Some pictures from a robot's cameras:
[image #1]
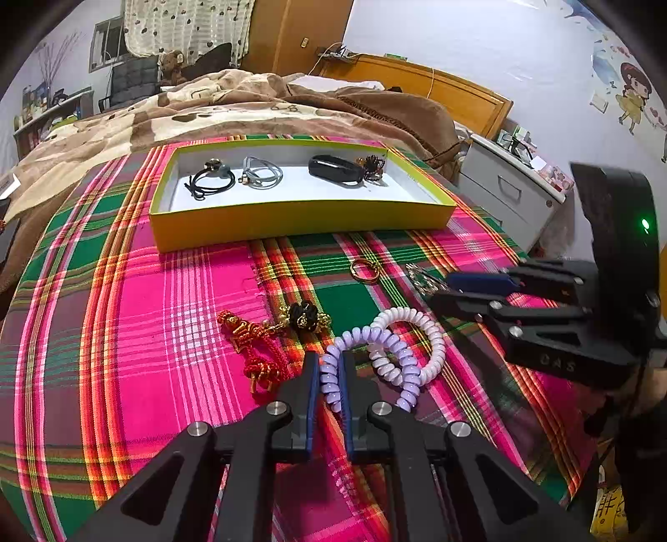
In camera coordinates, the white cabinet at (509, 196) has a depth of 69 centimetres.
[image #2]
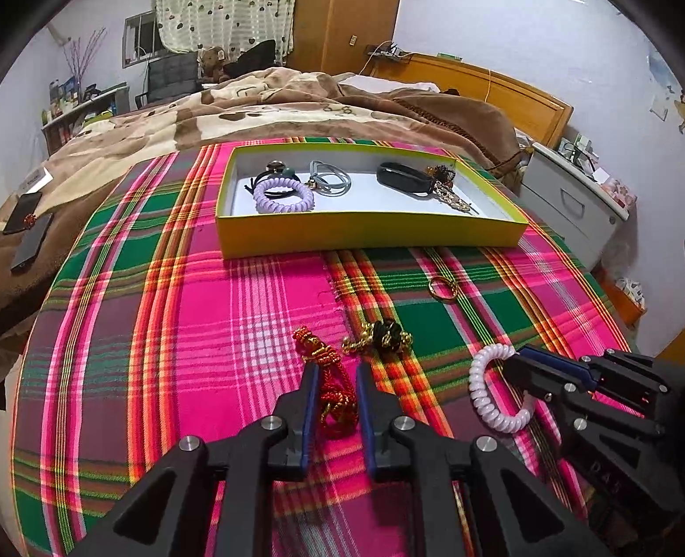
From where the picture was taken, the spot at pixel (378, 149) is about 30 centimetres away.
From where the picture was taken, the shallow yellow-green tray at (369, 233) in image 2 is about 19 centimetres away.
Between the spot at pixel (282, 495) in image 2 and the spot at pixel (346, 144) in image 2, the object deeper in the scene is the spot at pixel (346, 144) in image 2.
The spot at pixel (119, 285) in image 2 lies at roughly 14 centimetres from the camera.
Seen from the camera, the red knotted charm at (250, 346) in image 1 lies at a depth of 13 centimetres.
